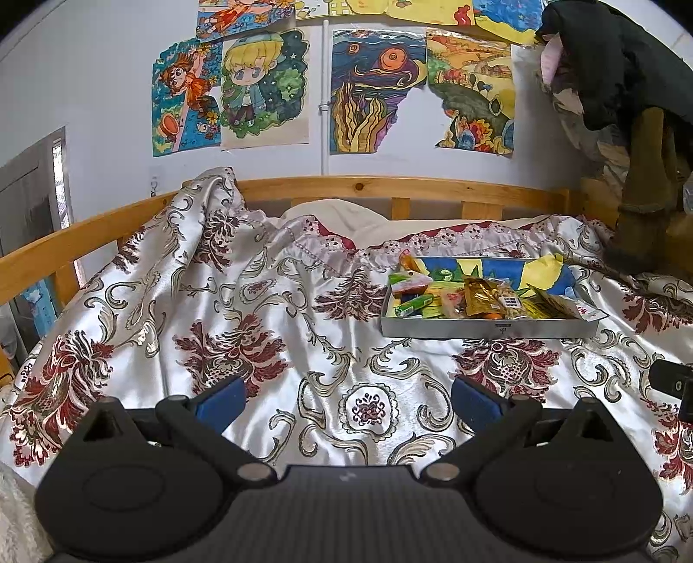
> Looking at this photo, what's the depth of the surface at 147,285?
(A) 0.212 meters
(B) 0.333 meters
(B)
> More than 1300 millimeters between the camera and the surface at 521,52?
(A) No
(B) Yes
(A)
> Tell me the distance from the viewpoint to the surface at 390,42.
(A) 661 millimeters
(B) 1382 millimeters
(A)
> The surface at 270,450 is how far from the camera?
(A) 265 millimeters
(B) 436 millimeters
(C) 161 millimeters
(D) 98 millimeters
(A)
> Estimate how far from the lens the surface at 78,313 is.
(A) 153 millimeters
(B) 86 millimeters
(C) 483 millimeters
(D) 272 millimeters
(D)
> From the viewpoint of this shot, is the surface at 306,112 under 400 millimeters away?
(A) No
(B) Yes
(A)
